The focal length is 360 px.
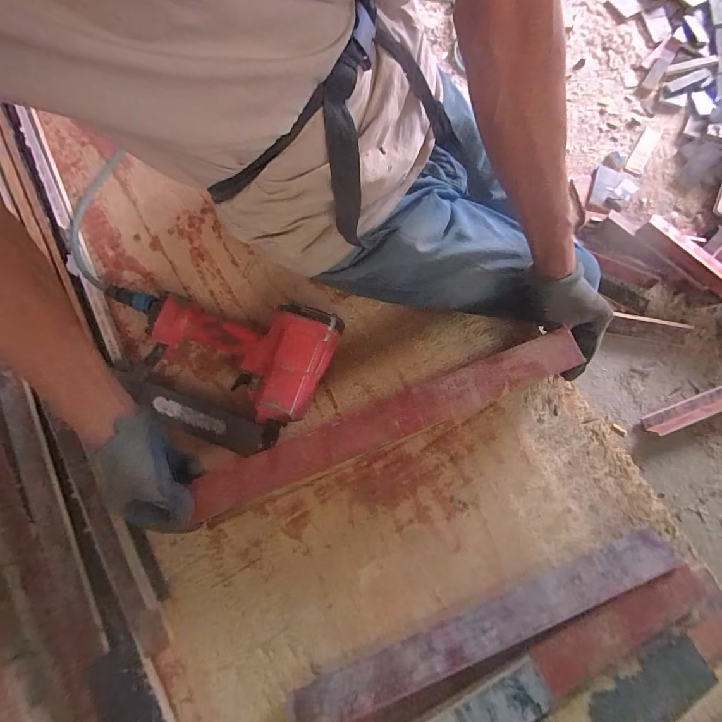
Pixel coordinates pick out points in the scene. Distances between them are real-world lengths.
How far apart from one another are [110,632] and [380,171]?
0.669 meters

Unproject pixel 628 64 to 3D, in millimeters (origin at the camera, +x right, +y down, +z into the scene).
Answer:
(1118, -1240, 1446)

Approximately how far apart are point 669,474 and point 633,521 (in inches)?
35.64

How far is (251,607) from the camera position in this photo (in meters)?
0.496

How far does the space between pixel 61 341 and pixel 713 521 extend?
5.433 ft

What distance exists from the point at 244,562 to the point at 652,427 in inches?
50.32

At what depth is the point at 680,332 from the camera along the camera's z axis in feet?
3.962

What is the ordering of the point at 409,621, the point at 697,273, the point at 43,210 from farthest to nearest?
the point at 697,273 > the point at 43,210 > the point at 409,621

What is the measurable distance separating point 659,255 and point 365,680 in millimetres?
1516

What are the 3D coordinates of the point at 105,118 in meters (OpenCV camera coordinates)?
(-0.174, -0.167, 0.250)

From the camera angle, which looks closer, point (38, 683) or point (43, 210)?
point (38, 683)

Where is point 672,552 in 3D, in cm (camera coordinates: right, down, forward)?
(40.0, 24.4, 46.0)

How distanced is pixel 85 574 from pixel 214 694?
22.6 centimetres

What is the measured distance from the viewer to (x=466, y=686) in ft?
1.437

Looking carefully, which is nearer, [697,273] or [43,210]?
[43,210]

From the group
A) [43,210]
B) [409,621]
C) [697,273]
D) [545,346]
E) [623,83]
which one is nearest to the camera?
[545,346]

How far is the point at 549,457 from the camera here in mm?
520

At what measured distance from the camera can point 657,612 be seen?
1.441 feet

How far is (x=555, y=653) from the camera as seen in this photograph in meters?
0.451

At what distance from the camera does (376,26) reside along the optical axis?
0.357 m

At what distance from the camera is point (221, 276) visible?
0.583 m

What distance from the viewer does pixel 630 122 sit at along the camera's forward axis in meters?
1.377
